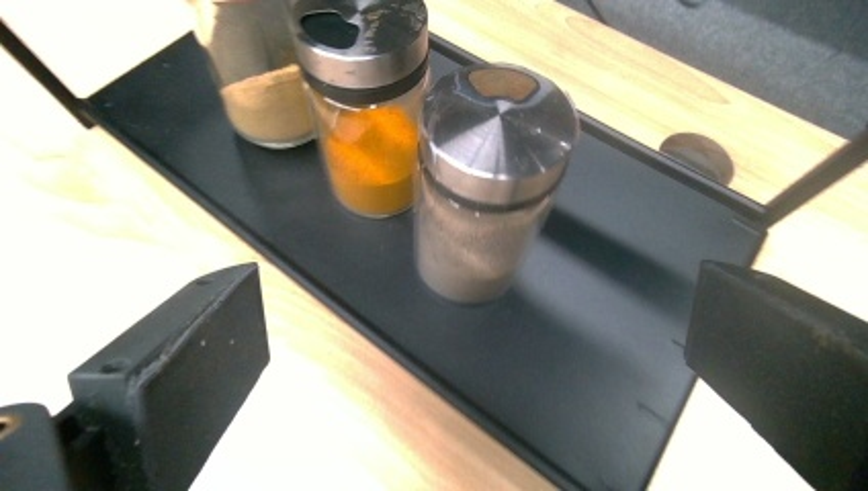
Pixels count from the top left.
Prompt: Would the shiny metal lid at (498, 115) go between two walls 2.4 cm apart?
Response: no

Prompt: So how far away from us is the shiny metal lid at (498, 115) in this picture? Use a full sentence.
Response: Along the camera's viewing axis, the shiny metal lid at (498, 115) is 16.8 cm out.

